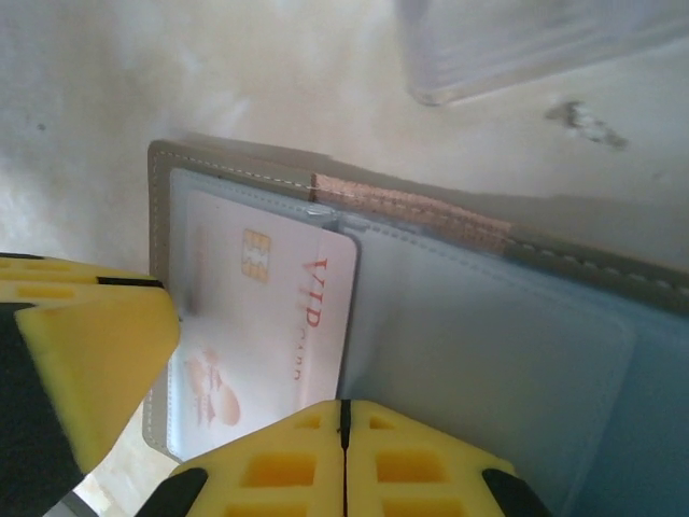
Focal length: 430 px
camera-to-spot at (206, 252) minus camera-to-spot at (470, 25)?
4.6 centimetres

Estimate the true distance between the spot at (271, 281) and the card holder located at (506, 345).
5.7 centimetres

What depth does the camera see the card holder located at (506, 345) at?
8.3 centimetres

How distant is the spot at (206, 252) from the spot at (26, 276)?
4.2 centimetres

Please identify which of the spot at (104, 220) and the spot at (261, 130) is nearest the camera.
the spot at (261, 130)

From the camera, how far is the spot at (206, 126)?
11.4 centimetres

